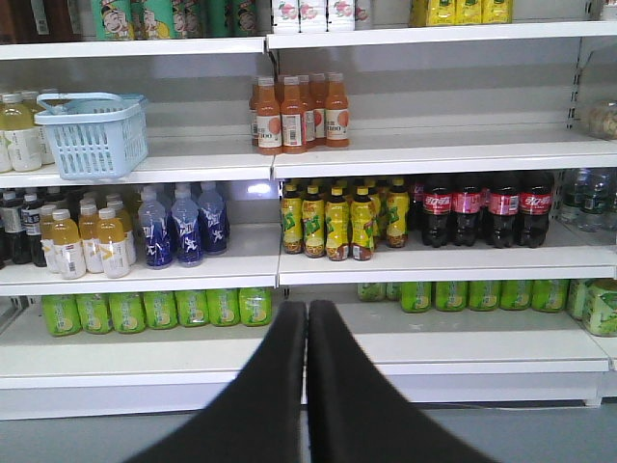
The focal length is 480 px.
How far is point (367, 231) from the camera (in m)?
1.290
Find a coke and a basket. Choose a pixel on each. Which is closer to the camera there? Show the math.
Coke: at (438, 187), depth ≈ 133.6 cm
Basket: at (94, 132), depth ≈ 105.2 cm
Compare the depths: 105.2 < 133.6
Answer: basket
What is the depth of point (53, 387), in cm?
131.9
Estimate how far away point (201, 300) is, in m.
1.489
